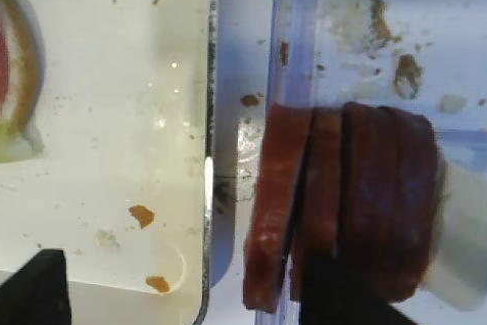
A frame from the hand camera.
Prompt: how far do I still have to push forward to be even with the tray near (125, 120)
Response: Close to 9.4 centimeters.

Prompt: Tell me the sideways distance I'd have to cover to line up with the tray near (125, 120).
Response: Estimate: 2.4 centimeters left.

